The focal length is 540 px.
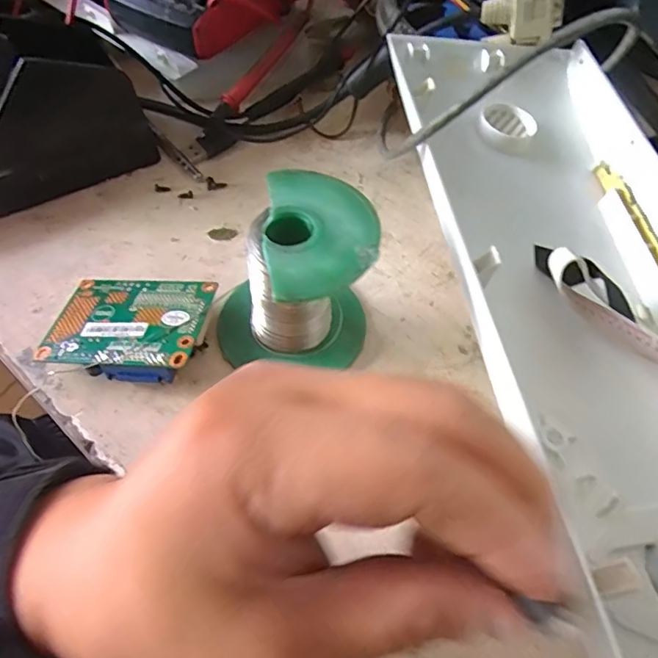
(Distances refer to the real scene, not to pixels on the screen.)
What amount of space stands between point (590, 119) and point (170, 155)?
9.29 inches

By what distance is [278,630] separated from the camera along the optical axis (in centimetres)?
11.1

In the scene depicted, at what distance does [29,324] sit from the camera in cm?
25.3

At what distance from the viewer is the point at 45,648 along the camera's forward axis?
0.135 meters

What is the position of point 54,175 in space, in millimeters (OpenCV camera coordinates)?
(-151, -85, 296)

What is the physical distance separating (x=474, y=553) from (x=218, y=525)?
52 mm

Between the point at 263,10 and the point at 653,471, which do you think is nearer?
the point at 653,471

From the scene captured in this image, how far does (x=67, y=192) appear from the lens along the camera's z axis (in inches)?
11.91

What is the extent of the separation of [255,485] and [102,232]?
9.10 inches

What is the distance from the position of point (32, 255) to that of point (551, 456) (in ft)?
0.857

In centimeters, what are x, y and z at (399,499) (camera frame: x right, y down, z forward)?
(1.3, 3.2, 10.1)

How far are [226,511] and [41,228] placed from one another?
243 millimetres

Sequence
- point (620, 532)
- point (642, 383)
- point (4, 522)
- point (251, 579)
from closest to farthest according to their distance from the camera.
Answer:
point (251, 579), point (4, 522), point (620, 532), point (642, 383)

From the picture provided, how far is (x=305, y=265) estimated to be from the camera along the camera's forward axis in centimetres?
19.6

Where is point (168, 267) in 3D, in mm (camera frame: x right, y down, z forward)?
(-83, -32, 278)

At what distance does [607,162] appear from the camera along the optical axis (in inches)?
10.76

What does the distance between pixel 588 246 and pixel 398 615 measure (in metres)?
0.217

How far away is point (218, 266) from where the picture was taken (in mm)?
279

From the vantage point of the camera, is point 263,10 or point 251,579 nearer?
point 251,579

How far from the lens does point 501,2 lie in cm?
27.7

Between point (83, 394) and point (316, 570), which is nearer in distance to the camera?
point (316, 570)

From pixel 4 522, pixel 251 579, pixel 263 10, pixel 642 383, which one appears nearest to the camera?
pixel 251 579

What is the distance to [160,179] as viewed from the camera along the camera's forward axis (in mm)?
311
